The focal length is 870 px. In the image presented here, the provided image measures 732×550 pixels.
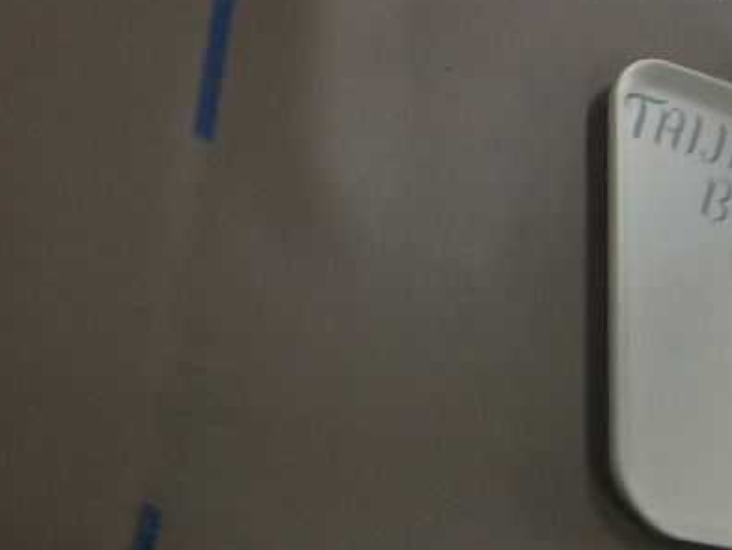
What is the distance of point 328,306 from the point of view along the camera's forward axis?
1.291 ft

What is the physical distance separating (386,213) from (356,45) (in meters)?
0.09

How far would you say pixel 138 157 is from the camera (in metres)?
0.39

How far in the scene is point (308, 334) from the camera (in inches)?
15.18

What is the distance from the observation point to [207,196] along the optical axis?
1.285ft

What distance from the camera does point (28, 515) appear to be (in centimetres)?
32.0

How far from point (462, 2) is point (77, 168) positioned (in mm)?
232

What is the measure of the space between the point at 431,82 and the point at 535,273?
0.368 feet

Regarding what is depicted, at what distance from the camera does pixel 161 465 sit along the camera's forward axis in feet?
1.13

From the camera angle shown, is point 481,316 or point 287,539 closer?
point 287,539

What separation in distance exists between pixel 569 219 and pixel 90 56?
0.25 m

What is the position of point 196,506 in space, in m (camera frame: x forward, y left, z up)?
(0.343, 0.069, -0.094)

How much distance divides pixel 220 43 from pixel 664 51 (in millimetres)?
266

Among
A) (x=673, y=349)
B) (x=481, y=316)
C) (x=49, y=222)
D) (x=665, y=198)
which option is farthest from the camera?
(x=665, y=198)

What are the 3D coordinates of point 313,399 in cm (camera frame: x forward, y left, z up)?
(37.6, 2.3, -5.5)

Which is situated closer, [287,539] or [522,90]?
[287,539]

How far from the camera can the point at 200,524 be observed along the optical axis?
34.1 cm

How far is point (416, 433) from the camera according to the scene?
0.39 metres

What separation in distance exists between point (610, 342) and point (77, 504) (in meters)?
0.27

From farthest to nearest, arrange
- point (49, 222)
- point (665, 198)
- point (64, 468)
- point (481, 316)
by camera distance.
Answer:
point (665, 198) → point (481, 316) → point (49, 222) → point (64, 468)

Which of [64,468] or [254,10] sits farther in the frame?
[254,10]

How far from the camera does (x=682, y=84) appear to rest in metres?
0.52

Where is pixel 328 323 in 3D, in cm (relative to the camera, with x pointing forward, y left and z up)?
(39.1, 1.7, -2.2)
